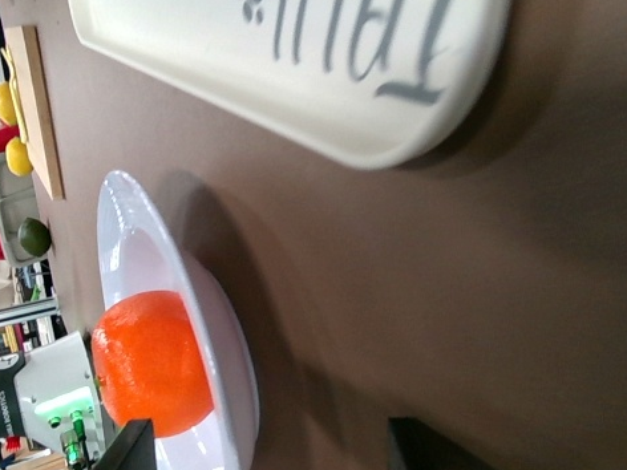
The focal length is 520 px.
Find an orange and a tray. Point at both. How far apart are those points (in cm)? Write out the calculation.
Orange: at (149, 368), depth ≈ 22.9 cm
Tray: at (347, 39), depth ≈ 13.4 cm
Gap across the image ≈ 13.5 cm
Depth gap = 22.9 - 13.4 = 9.5 cm
Distance = √(gap across the image² + depth gap²) = √(13.5² + 9.5²) = 16.5 cm
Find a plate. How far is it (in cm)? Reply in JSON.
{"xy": [205, 461], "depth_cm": 29.2}
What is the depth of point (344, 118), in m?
0.14
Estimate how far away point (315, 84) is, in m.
0.15
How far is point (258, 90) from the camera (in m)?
0.18
